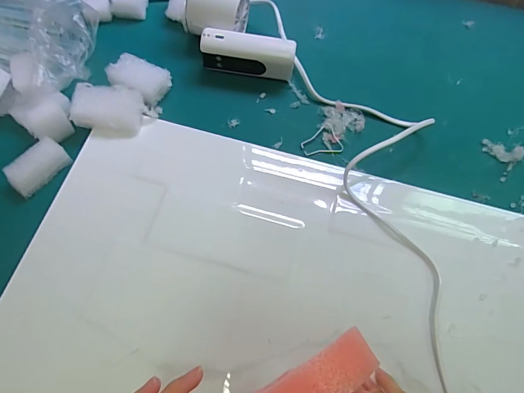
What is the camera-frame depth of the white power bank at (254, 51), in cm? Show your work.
Opposite edges: (199, 47), (294, 61)
Physical span across the line of sight: about 10.1 cm
Span in the image = sqrt((294 - 199)^2 + (61 - 47)^2) = 96 px
Focal length: about 360 px
Depth = focal length * physical span / span in the image = 360 * 10.1 / 96 = 37.9 cm
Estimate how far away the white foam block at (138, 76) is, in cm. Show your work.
Opposite edges: (108, 64), (164, 96)
Physical span across the line of sight: about 6.6 cm
Span in the image = sqrt((164 - 108)^2 + (96 - 64)^2) = 64 px
Depth = focal length * physical span / span in the image = 360 * 6.6 / 64 = 37.1 cm
